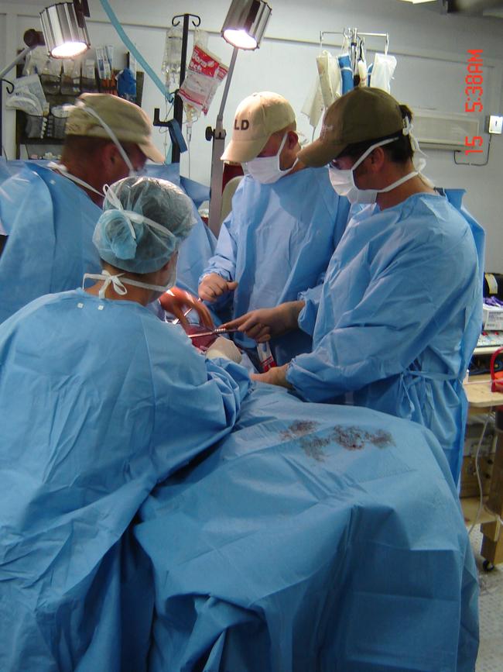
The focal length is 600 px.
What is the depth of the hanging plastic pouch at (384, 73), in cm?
298.2
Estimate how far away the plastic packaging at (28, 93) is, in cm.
260.5
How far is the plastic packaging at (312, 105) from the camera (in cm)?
311.5
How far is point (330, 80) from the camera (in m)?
2.863
